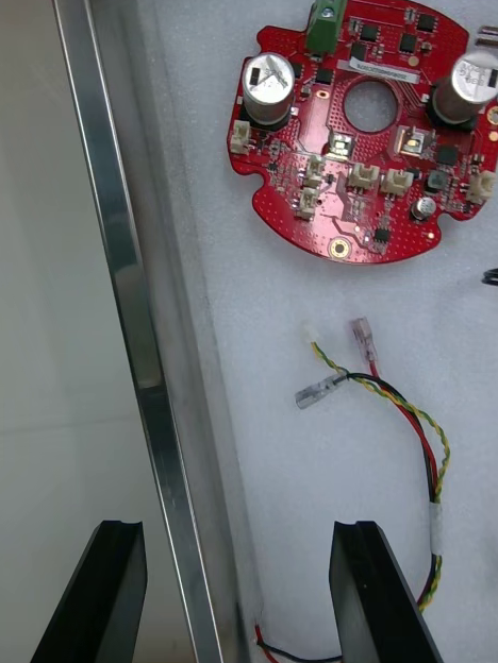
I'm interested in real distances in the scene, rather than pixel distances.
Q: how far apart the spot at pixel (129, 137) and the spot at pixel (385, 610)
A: 14.3 cm
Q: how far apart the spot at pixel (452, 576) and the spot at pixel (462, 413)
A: 7.5 cm
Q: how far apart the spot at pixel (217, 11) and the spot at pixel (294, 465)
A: 17.2 cm
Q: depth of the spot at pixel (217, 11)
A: 14.3 cm
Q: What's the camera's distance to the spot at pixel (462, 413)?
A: 16.8 cm
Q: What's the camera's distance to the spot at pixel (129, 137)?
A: 13.5 cm
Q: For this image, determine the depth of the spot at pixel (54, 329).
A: 17.1 cm
